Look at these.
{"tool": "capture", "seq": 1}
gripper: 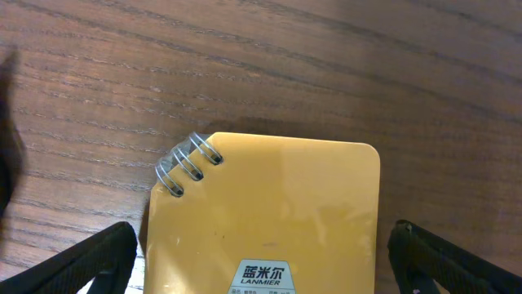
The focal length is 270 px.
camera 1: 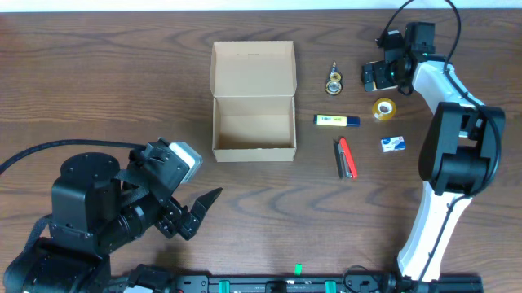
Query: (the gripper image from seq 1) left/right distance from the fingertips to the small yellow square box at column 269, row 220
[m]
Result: 0.004 to the right
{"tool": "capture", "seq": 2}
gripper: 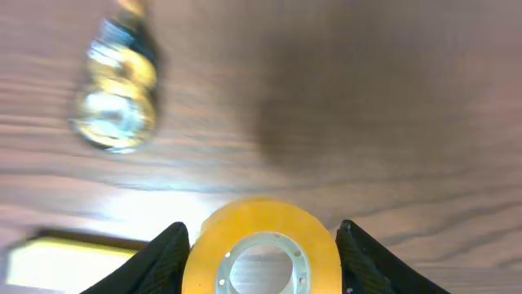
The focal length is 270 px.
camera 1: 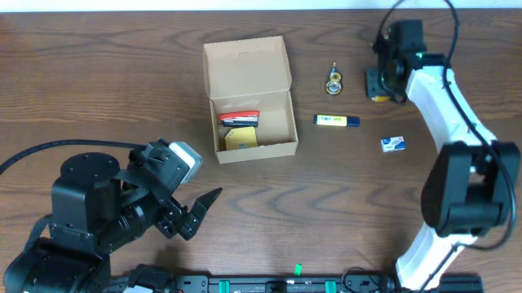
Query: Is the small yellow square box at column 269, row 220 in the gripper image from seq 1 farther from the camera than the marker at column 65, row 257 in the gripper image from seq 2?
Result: no
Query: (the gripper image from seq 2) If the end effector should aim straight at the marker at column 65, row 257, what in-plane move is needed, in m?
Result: 0.120 to the left and 0.060 down
